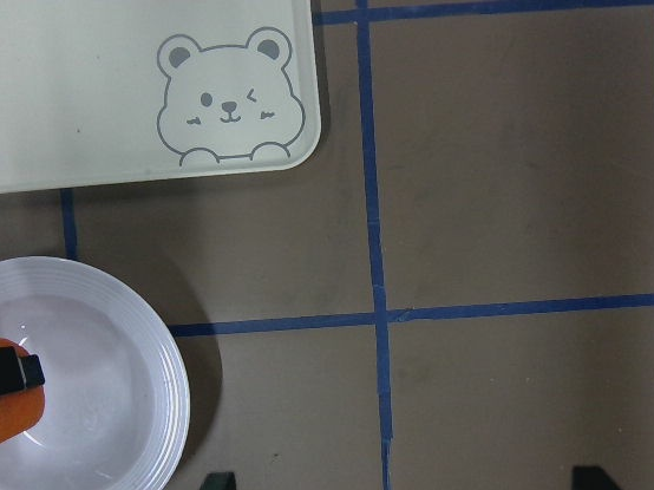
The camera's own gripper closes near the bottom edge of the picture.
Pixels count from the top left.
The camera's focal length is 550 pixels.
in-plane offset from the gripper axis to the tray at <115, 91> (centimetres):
left: 20.5, then up: 17.7
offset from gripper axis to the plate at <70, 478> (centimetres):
left: 24.8, then down: 13.2
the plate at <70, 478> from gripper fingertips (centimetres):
39.1
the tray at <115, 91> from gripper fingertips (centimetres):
39.7
